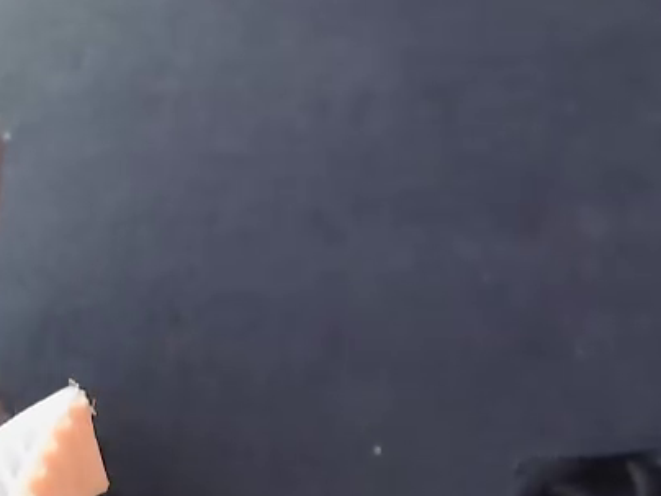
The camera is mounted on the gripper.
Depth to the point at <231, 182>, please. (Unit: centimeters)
55.7 centimeters

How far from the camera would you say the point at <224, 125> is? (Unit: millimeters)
600 millimeters

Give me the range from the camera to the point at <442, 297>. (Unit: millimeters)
475 millimeters

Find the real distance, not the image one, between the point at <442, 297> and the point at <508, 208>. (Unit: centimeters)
7.7 centimeters

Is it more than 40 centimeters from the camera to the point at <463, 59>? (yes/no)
yes

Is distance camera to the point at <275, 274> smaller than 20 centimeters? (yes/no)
no

